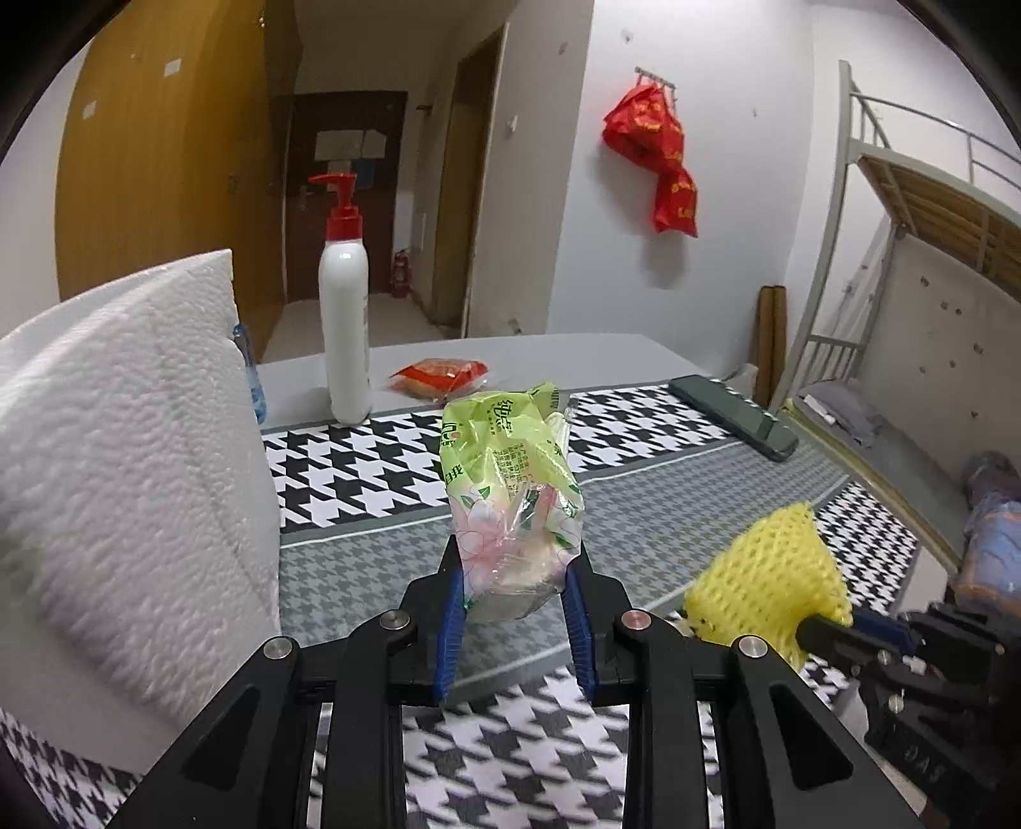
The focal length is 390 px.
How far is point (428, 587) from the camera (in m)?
0.09
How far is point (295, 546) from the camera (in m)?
0.20
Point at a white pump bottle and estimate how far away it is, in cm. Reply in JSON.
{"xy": [345, 319], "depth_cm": 25.7}
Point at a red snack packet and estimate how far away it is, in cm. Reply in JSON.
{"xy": [441, 377], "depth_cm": 34.6}
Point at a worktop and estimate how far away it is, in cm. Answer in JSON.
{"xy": [358, 574], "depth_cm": 19.2}
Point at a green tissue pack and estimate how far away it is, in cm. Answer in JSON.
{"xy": [511, 485], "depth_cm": 11.4}
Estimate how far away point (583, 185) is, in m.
1.11
